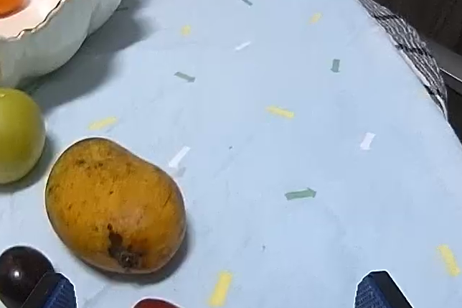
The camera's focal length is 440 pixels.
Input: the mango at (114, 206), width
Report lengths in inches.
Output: 1.7 inches
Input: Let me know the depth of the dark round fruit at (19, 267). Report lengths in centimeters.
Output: 14.8 centimeters
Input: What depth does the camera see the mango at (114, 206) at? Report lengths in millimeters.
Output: 151 millimeters
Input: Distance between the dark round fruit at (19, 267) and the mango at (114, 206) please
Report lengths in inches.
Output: 1.7 inches
